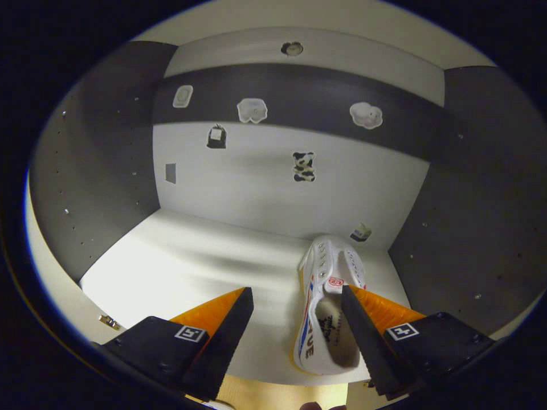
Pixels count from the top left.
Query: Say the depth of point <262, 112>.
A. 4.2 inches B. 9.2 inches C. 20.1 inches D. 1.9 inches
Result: B.
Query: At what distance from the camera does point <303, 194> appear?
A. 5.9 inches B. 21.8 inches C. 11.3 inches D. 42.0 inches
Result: C.
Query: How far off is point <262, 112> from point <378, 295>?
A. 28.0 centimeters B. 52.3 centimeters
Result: A.
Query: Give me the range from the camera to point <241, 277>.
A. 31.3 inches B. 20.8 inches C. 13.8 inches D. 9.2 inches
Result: D.
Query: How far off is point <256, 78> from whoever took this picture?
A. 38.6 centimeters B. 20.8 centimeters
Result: B.
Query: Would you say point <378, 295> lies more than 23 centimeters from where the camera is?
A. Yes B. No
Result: B.
